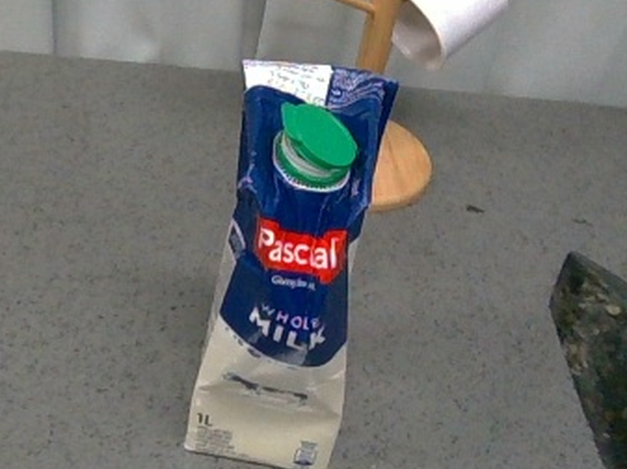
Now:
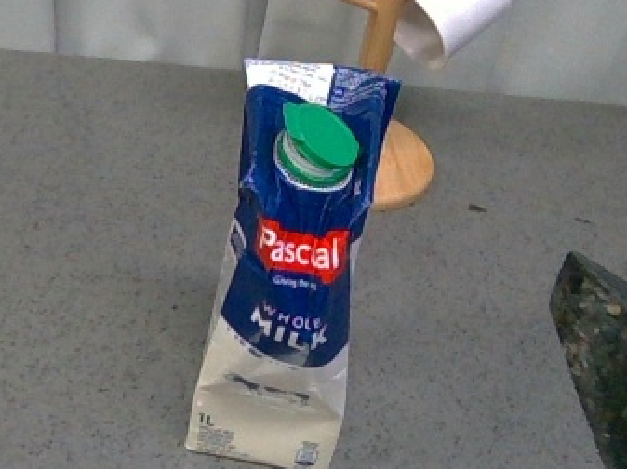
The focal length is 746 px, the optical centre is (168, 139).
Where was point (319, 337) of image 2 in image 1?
[317, 337]
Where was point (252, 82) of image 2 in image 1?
[250, 83]
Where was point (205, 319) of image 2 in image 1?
[204, 319]
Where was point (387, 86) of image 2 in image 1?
[385, 87]
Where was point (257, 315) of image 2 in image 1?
[256, 315]
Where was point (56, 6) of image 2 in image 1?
[55, 7]
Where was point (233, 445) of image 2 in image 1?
[232, 445]
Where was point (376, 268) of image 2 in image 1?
[374, 269]
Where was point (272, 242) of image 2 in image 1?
[271, 242]
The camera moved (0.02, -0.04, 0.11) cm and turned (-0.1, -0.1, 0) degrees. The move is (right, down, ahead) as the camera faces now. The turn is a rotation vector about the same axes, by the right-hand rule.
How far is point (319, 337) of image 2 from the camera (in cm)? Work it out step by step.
Match in image 1: (317, 337)
Lens distortion: small
Without the rotation = (317, 337) rotated by (0.1, 0.1, 0) degrees = (318, 336)
Parallax in x = 318 - 319 = -1 px, too small to triangulate
Estimated depth ~ 29.3 cm
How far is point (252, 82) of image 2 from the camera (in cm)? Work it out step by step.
Match in image 1: (250, 83)
Lens distortion: small
Without the rotation = (250, 83) rotated by (0.1, 0.1, 0) degrees = (251, 82)
Parallax in x = 251 - 252 = -1 px, too small to triangulate
Estimated depth ~ 29.9 cm
